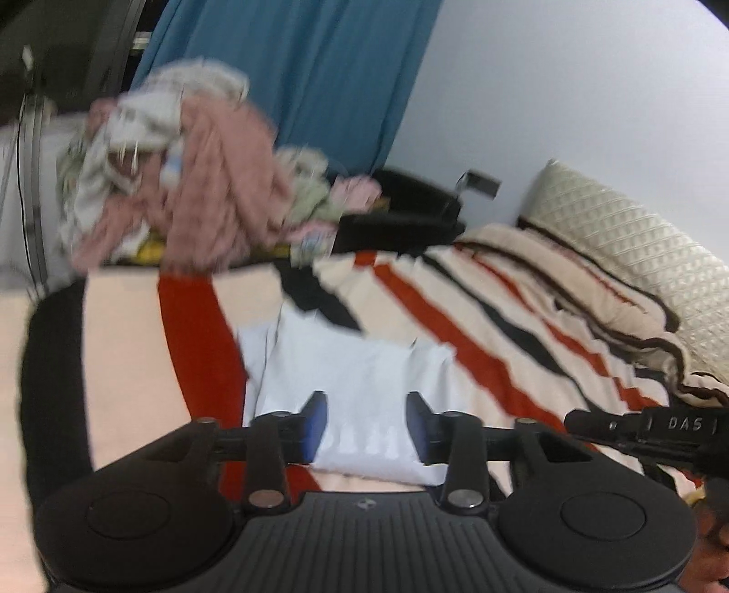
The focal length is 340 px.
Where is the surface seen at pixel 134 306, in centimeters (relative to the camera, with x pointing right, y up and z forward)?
(-31.8, 1.7, 38.6)

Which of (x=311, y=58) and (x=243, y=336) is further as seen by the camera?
(x=311, y=58)

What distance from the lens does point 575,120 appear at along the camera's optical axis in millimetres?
1083

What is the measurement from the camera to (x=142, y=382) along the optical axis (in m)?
0.31

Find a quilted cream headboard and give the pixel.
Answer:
(615,237)

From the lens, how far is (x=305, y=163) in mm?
1389

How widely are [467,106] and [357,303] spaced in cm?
147.3

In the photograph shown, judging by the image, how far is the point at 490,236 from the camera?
1085 millimetres

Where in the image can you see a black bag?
(410,214)

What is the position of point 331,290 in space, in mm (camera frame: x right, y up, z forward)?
(-65, 51, 601)

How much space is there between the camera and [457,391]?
487 mm

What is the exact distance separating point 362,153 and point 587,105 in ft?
4.14

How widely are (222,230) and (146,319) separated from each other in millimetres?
563

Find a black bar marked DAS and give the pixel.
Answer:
[660,429]

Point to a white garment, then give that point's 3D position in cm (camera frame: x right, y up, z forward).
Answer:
[364,365], at (-0.5, -6.3, 46.8)

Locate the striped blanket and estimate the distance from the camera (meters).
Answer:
[501,346], 0.623 meters

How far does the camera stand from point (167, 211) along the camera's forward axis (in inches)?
32.53

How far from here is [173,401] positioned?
0.31 metres

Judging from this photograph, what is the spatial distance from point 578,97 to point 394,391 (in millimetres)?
1497

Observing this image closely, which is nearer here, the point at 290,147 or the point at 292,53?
the point at 292,53

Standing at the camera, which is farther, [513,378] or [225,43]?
[225,43]

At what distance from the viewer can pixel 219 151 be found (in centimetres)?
80.9

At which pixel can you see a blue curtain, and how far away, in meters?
[319, 68], 1.313 meters
